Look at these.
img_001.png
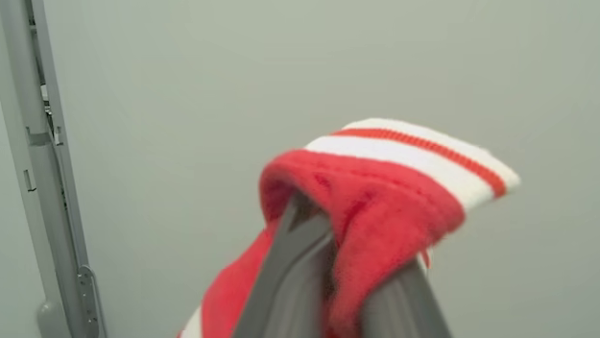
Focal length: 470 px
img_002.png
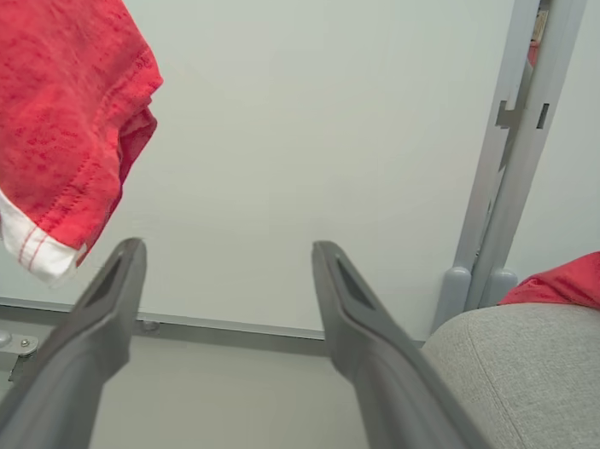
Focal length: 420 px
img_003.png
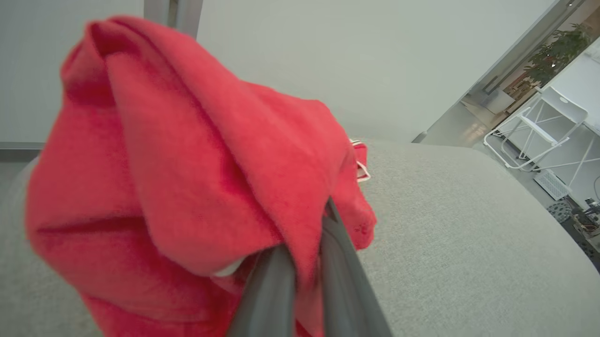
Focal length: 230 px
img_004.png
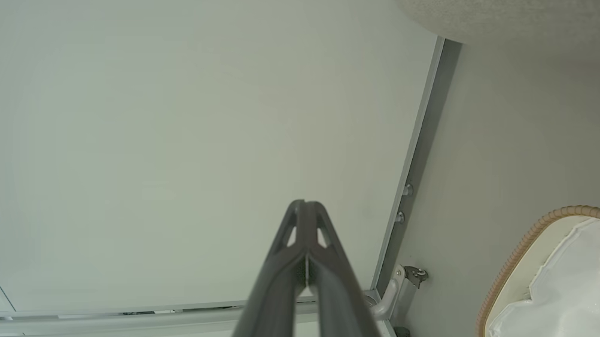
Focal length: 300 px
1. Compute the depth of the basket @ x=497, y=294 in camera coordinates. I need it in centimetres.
40.5
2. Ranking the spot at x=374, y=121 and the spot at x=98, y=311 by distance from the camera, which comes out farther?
spot at x=98, y=311
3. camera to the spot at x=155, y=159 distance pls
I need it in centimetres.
71.8
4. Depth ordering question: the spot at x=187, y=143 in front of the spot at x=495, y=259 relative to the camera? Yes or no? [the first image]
no
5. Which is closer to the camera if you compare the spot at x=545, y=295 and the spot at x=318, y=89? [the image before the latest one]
spot at x=545, y=295
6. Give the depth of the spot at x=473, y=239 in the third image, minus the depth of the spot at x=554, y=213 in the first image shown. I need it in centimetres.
-28.7
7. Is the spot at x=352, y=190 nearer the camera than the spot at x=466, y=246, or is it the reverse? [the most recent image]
spot at x=466, y=246
